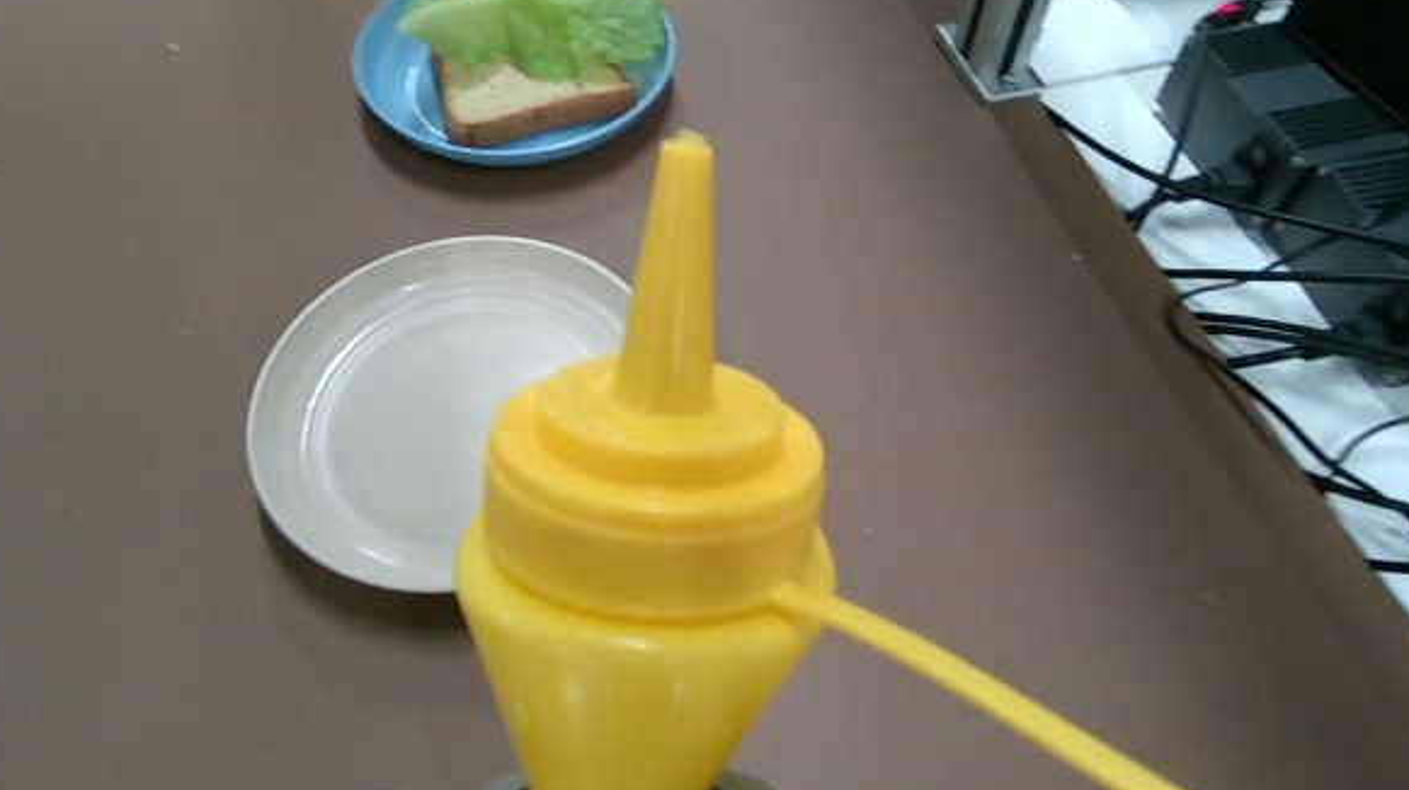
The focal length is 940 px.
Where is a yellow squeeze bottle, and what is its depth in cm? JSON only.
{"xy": [651, 495], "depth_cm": 9.5}
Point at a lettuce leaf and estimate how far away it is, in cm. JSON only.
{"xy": [588, 15], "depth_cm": 56.7}
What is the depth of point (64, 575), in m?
0.414
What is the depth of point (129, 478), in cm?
44.1
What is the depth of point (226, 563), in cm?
41.9
